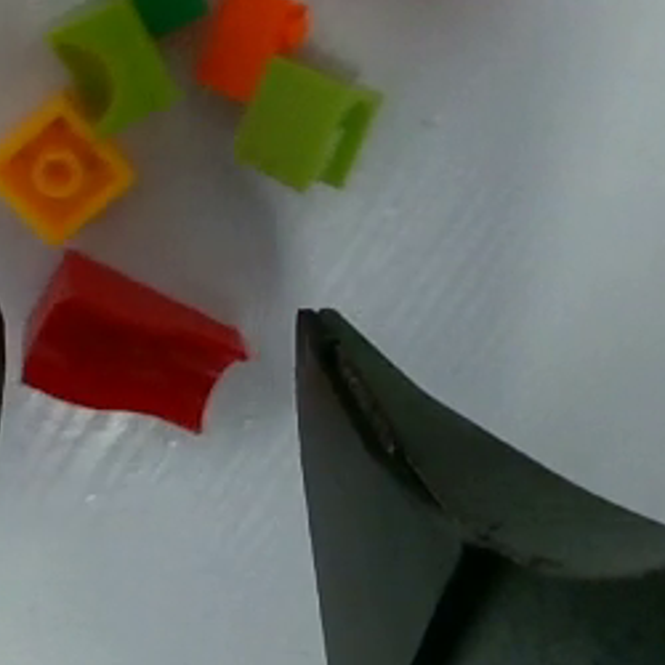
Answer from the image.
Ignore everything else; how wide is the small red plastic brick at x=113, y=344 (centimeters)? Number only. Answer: 2.0
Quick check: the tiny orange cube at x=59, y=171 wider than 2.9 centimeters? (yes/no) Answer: No
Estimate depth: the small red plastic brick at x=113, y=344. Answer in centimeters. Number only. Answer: 15.4
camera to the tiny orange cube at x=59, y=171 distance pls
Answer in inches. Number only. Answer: 5.9
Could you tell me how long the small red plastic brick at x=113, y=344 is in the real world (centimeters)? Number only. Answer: 3.1
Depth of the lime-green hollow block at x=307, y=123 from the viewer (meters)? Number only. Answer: 0.143
